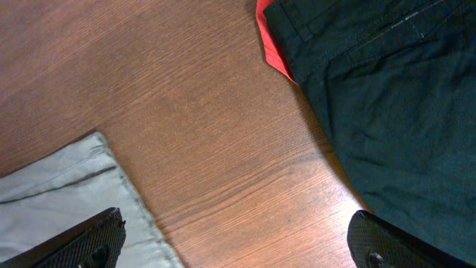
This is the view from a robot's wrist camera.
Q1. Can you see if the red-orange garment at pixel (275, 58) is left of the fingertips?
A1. no

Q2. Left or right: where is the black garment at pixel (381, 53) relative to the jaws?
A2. right

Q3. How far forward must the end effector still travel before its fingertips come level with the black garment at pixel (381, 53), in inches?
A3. about 7.8 inches

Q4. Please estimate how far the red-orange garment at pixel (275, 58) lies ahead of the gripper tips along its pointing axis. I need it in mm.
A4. about 234 millimeters

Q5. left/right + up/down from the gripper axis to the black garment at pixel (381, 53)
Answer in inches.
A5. 6.1 inches right and 1.7 inches up

